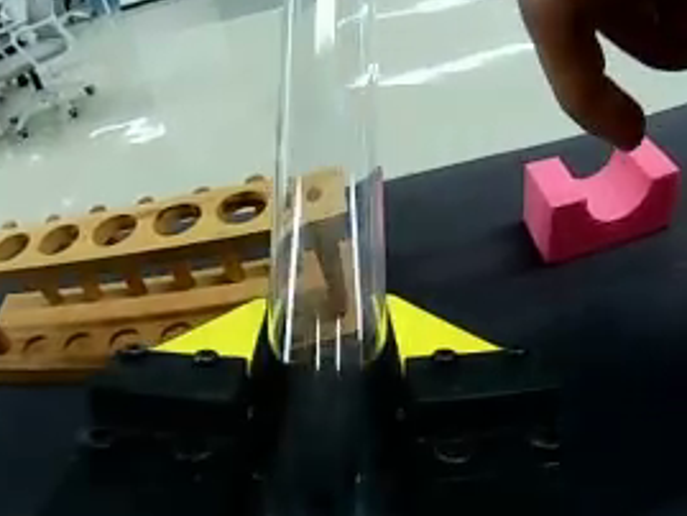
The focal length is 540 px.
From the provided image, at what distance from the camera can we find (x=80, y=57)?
3602 mm

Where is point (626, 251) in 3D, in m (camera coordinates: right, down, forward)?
(0.150, 0.005, 0.262)

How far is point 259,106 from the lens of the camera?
241.4 cm

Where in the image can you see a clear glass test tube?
(325, 151)

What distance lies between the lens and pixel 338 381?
0.096 meters

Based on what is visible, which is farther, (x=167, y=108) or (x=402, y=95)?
(x=167, y=108)

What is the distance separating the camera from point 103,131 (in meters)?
2.510

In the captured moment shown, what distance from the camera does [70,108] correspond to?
2737mm

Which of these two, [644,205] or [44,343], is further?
[44,343]

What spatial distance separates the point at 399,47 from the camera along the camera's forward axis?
102.74 inches

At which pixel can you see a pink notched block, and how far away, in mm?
[601, 197], 265 mm

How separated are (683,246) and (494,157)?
148 millimetres

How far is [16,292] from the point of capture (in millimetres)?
319

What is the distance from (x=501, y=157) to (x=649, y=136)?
4.35 inches

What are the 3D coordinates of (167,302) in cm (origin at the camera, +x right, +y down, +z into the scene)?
(-9.4, 2.8, 28.3)

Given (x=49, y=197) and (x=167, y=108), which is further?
(x=167, y=108)

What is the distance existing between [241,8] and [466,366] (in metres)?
3.902

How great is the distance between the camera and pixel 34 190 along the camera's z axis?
2171mm

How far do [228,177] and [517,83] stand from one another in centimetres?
125.9
